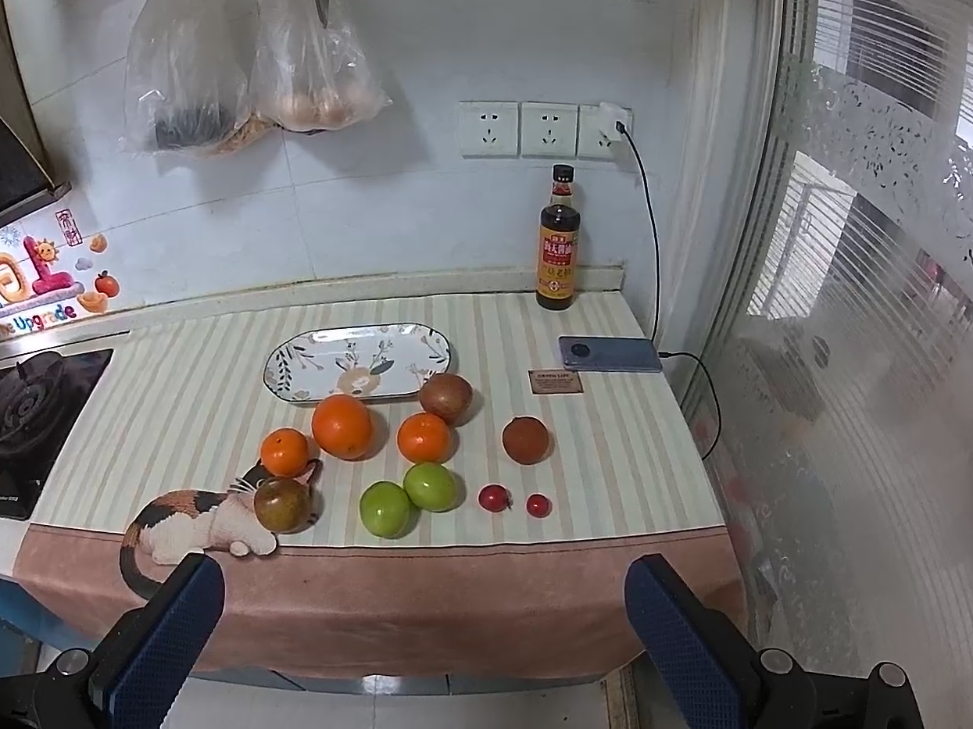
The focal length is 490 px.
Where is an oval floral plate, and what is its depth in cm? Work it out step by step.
Position in the image: (369, 362)
Endpoints: (265, 368), (450, 357)
Apparent size = √((450 - 265)² + (368 - 357)²) = 185 px
Real size ≈ 28.4 cm
Depth = focal length · real size / apparent size = 490 · 28.4 / 185 = 75.2 cm
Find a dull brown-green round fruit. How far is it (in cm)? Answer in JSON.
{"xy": [281, 503], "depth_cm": 52.0}
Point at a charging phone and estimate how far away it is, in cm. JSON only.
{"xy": [581, 351], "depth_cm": 71.2}
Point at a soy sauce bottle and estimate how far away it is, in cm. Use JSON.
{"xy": [559, 221], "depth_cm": 67.7}
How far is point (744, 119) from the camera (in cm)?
44.6
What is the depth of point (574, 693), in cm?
106.0
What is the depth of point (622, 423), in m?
0.62
